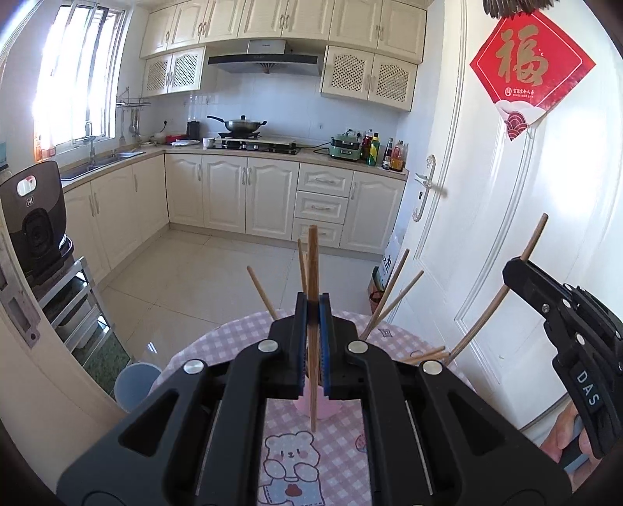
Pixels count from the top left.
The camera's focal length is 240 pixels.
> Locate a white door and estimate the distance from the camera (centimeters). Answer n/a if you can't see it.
(506, 195), 40.7 centimeters
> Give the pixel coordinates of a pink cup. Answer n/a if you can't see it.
(329, 406)
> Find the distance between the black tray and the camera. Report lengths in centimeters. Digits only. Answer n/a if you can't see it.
n/a
